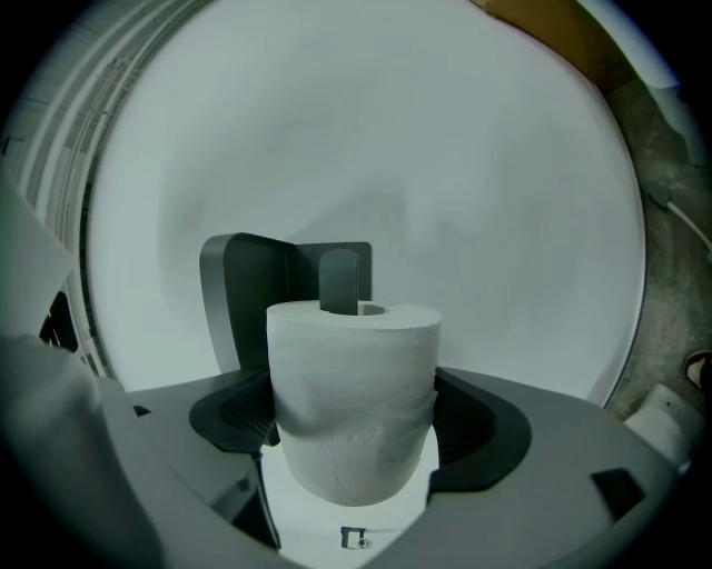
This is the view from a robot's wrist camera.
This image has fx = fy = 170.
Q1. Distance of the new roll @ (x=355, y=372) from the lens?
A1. 5.4 cm

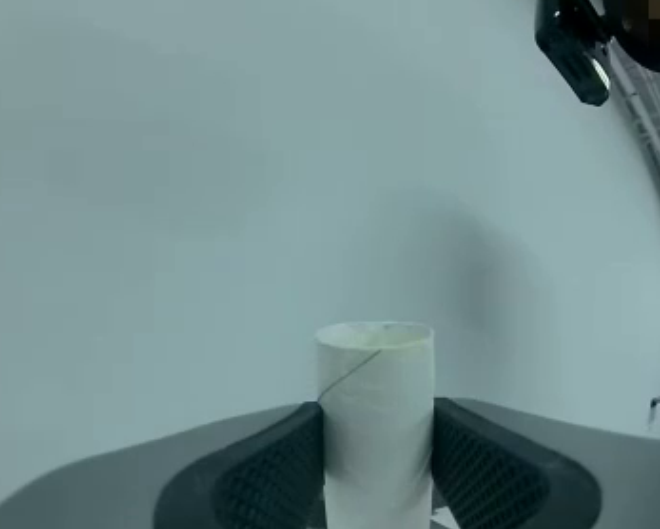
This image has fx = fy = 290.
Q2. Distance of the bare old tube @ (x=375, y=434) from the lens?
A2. 8.1 cm

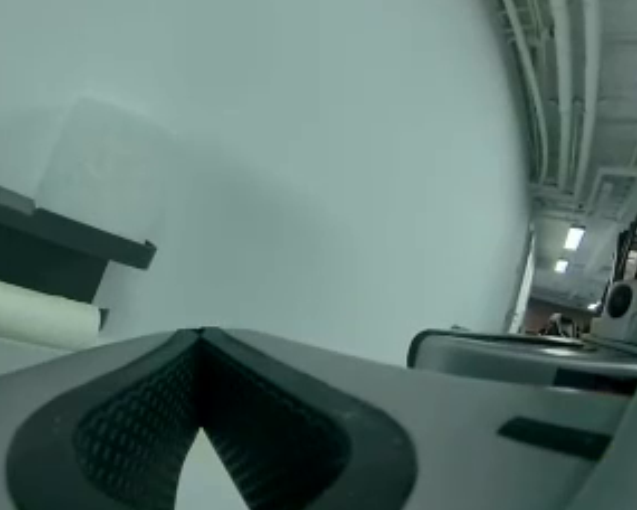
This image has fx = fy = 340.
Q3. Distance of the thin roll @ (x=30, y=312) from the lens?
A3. 18.5 cm

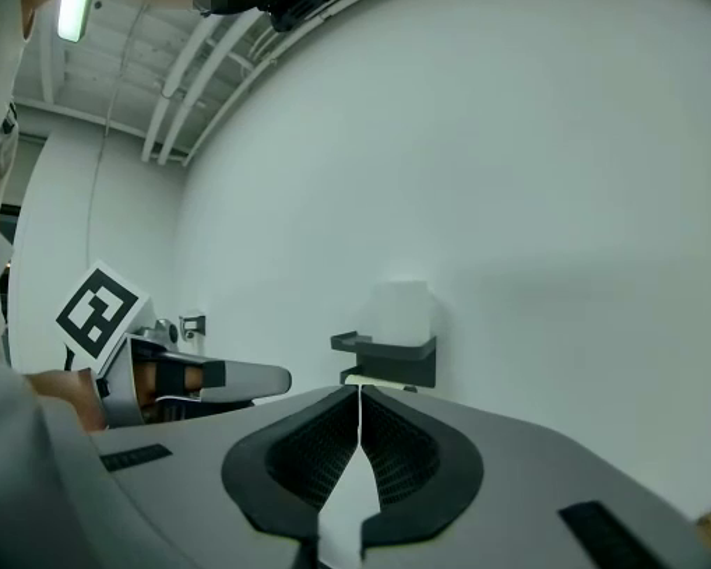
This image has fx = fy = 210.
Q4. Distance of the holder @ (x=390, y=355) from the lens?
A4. 29.9 cm

